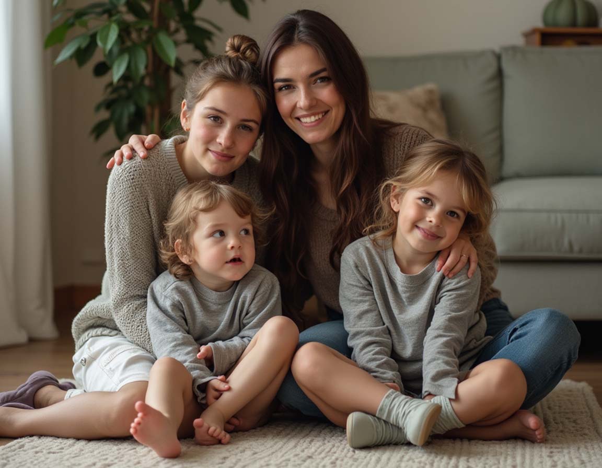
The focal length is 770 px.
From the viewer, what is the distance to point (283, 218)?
6.02 feet

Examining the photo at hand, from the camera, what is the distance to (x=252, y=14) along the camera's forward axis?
3547 mm

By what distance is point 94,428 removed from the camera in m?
1.50

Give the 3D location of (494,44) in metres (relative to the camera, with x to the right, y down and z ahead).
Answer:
(0.88, -0.86, 3.51)

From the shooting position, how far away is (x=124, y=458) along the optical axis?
1.37m

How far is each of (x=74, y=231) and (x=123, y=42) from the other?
103 centimetres

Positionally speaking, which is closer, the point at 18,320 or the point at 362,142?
the point at 362,142

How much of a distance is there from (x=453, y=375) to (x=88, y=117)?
97.0 inches

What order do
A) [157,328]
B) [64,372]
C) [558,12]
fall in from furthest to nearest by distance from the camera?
[558,12]
[64,372]
[157,328]

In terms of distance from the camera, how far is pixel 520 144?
2998mm

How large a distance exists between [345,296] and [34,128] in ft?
5.17

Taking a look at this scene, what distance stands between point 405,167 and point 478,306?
360mm

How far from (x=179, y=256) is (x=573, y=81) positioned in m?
1.97

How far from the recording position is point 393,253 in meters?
1.67

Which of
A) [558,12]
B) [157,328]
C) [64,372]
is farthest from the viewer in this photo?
[558,12]

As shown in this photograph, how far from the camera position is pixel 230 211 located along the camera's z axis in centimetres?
164

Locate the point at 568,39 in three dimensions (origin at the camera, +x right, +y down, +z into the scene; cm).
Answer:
(115, -84, 332)

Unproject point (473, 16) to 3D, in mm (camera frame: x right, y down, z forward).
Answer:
(781, -987, 3498)

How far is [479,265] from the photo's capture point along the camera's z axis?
173cm

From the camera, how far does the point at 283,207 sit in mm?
1833

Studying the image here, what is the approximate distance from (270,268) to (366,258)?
0.30 metres

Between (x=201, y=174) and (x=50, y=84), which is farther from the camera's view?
(x=50, y=84)

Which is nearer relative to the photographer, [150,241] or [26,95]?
[150,241]
